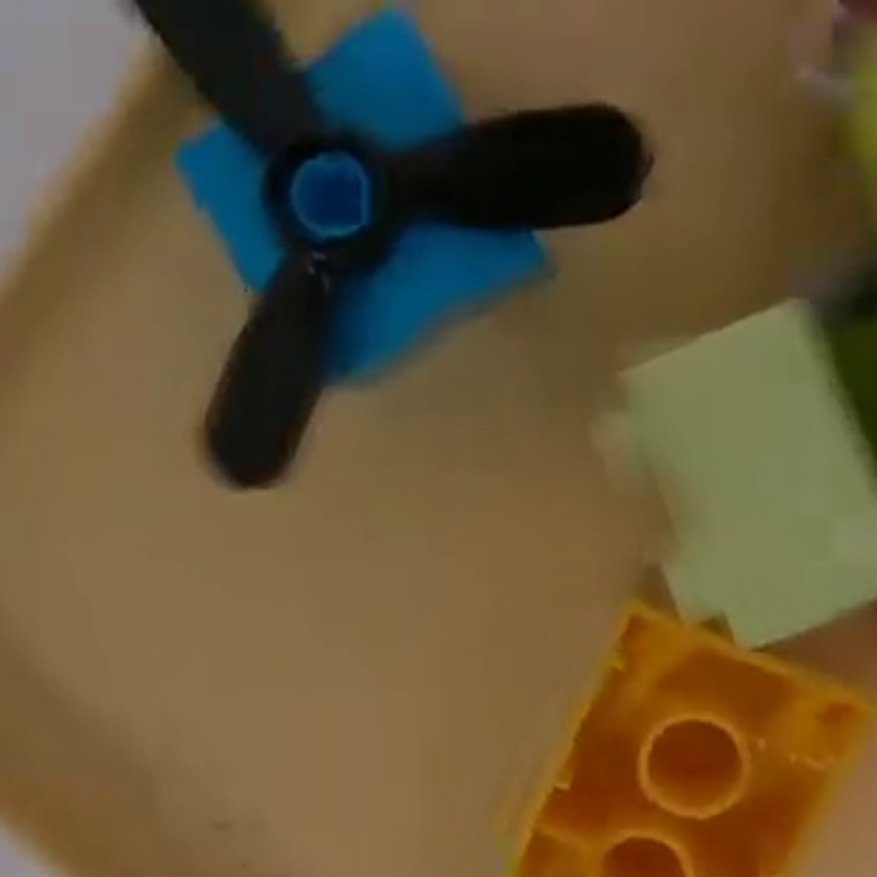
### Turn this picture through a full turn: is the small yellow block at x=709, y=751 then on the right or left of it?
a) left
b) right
b

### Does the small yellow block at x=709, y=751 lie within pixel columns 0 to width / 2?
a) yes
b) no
b

